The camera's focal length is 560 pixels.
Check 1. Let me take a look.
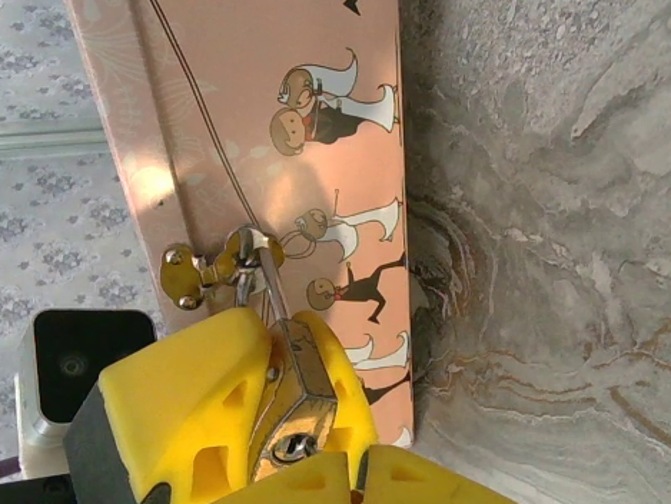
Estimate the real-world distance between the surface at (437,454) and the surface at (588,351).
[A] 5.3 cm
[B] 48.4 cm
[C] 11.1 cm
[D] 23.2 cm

C

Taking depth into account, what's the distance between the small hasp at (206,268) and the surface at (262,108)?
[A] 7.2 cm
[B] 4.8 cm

B

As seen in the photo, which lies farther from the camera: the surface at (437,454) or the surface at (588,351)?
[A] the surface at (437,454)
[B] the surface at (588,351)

A

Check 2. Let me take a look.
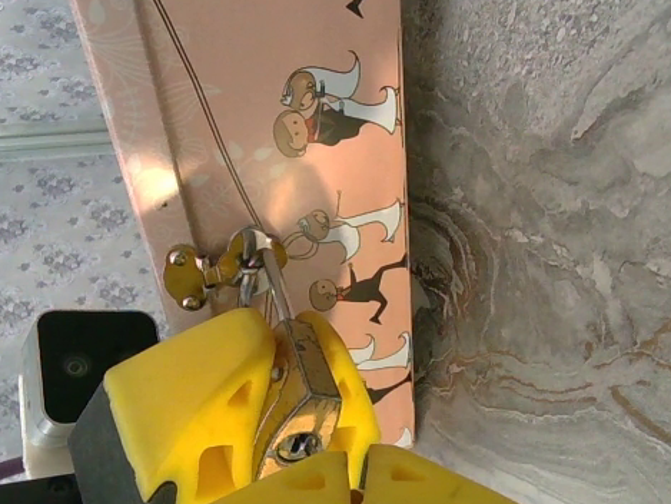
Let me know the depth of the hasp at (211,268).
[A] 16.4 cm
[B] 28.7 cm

A

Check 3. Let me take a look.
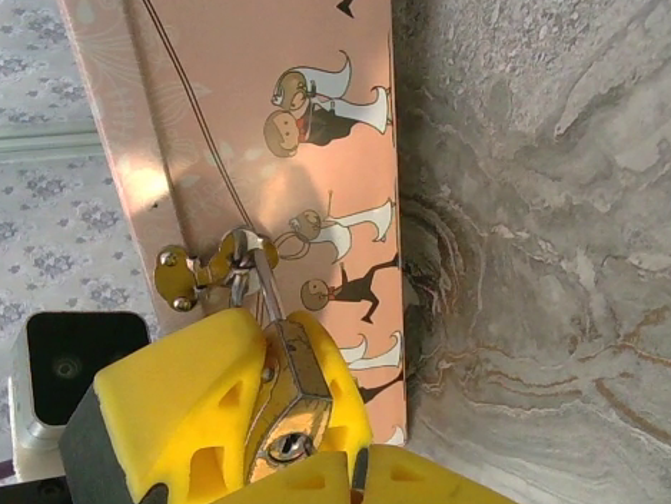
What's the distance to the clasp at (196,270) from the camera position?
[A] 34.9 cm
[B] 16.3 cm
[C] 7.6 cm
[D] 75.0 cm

B

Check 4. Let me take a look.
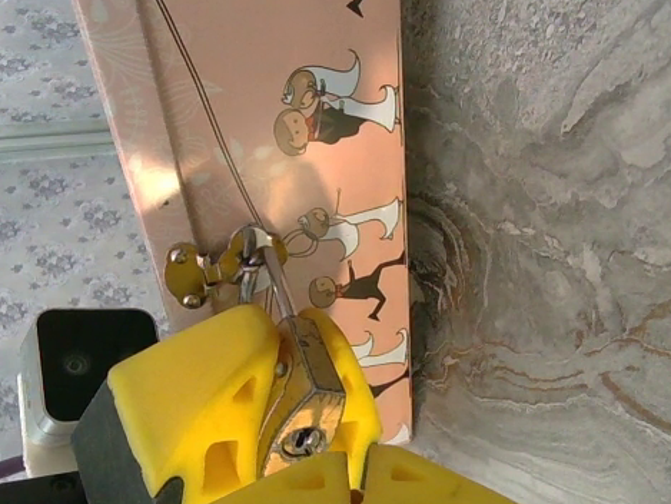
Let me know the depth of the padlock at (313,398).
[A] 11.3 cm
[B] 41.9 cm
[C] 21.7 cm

A

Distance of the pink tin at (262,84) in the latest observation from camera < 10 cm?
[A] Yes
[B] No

B

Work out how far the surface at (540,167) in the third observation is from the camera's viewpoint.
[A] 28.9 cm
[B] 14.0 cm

B

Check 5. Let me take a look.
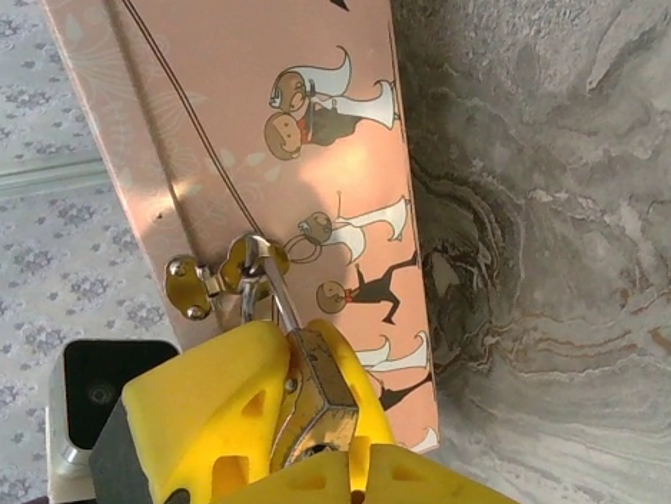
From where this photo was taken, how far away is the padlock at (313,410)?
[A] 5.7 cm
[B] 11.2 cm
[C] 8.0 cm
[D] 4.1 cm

B

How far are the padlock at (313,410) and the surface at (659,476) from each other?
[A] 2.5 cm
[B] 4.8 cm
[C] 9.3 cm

C

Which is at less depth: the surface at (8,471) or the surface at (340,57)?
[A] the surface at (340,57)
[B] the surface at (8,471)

A

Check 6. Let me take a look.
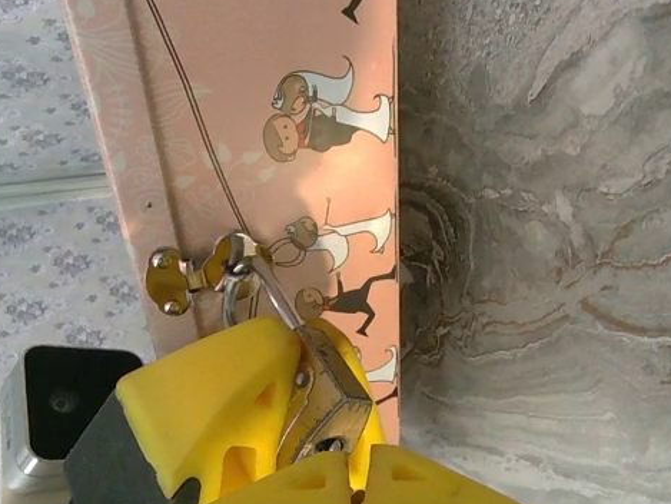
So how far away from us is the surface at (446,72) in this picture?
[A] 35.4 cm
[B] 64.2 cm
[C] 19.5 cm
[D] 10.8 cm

C

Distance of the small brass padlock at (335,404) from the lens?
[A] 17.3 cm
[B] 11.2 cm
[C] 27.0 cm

B

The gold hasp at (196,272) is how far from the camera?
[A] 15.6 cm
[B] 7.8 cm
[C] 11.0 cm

A

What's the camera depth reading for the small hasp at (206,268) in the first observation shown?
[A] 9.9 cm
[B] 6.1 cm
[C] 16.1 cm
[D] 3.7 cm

C

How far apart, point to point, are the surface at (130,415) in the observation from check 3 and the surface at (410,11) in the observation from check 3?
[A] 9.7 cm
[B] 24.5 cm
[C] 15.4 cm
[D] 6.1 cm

C

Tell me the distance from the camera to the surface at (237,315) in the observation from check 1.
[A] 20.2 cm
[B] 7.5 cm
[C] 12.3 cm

C

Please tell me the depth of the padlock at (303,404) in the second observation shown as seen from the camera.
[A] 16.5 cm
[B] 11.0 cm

B

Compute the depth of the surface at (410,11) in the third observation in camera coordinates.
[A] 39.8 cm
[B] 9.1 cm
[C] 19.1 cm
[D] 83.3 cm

C

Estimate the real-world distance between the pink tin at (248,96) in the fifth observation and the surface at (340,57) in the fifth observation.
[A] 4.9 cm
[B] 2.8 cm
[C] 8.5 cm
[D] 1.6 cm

B

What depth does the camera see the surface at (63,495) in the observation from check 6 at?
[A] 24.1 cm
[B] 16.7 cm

B

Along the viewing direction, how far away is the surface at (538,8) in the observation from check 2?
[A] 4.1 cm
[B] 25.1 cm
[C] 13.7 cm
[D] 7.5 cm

C

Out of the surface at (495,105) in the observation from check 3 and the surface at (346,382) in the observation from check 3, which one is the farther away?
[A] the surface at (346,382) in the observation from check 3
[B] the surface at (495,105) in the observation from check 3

B

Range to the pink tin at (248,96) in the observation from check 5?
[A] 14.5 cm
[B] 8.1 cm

A

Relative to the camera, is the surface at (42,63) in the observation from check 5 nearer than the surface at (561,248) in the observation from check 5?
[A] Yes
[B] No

B

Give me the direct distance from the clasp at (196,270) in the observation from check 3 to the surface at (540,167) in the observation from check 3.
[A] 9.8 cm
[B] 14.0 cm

A

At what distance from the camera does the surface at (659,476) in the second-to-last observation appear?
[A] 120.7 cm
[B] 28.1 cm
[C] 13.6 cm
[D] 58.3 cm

C

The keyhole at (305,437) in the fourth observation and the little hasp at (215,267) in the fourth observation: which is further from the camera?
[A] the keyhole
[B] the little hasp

B

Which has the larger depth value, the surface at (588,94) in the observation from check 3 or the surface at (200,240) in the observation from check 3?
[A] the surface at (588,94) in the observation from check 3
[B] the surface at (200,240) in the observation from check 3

B

